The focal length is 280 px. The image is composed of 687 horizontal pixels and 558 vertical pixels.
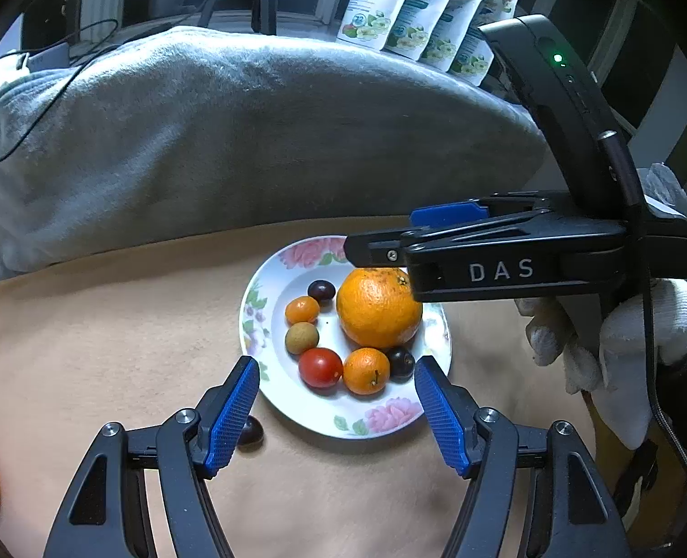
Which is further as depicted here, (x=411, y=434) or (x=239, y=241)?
(x=239, y=241)

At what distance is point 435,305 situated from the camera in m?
0.25

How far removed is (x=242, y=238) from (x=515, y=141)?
338mm

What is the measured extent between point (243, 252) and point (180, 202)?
82 millimetres

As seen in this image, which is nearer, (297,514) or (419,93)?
(297,514)

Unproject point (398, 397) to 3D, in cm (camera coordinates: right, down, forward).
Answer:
(4.3, 9.3, 20.2)

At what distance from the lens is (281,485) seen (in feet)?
0.52

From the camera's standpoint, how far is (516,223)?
0.08 meters

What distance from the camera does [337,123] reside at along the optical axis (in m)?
0.20

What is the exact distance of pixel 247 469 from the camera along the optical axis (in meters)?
0.16

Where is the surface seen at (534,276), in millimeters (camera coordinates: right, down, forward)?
(60, -1, 73)

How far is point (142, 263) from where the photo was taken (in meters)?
0.22

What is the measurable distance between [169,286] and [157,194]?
8.7cm

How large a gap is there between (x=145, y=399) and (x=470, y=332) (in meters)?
0.32

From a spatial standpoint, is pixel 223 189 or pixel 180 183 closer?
pixel 180 183

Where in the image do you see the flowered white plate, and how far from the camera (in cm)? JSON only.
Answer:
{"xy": [297, 407], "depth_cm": 17.4}

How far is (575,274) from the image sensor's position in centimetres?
6.5

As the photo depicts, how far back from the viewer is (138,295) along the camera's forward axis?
20.5 centimetres
